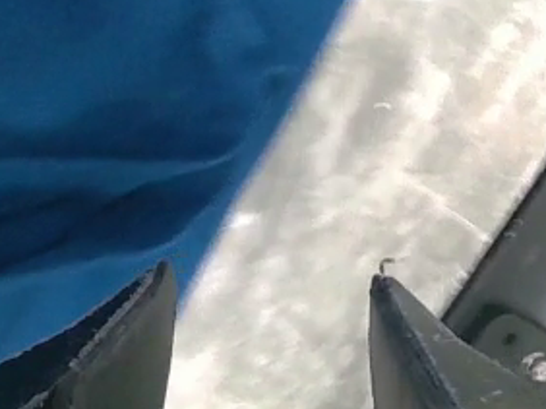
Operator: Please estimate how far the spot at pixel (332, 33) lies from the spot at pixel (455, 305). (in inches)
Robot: 5.3in
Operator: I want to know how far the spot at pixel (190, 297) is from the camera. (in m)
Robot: 0.257m
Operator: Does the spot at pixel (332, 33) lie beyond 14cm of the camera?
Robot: Yep
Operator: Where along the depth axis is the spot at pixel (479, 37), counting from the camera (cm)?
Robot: 26.4cm
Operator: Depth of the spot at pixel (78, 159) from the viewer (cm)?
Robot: 20.8cm
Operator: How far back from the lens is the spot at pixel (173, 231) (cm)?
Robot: 22.6cm
